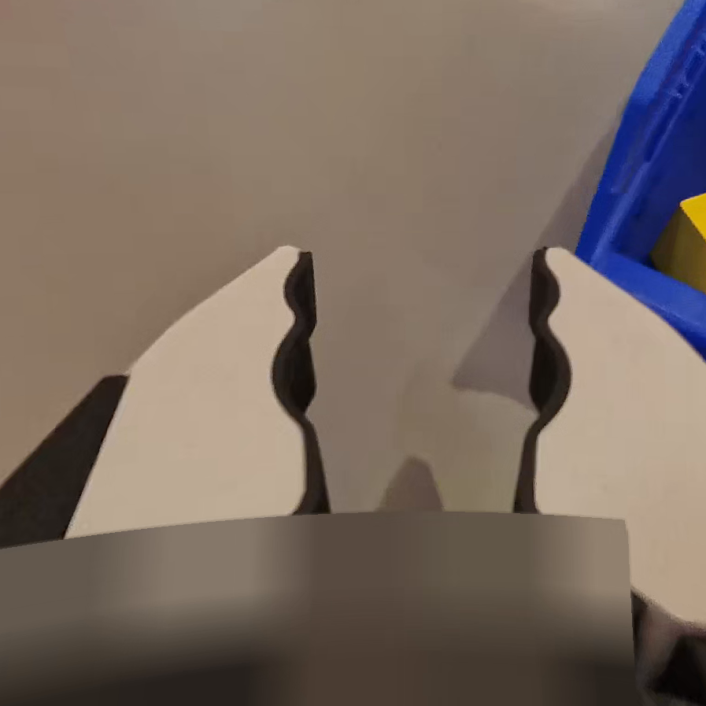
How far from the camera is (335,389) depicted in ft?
0.688

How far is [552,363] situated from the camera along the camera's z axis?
0.315ft

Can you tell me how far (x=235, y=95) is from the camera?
27.5 centimetres

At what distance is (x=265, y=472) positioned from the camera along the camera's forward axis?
0.263 feet

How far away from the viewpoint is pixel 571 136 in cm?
26.1

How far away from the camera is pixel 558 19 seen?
300 mm

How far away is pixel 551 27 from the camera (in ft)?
0.970
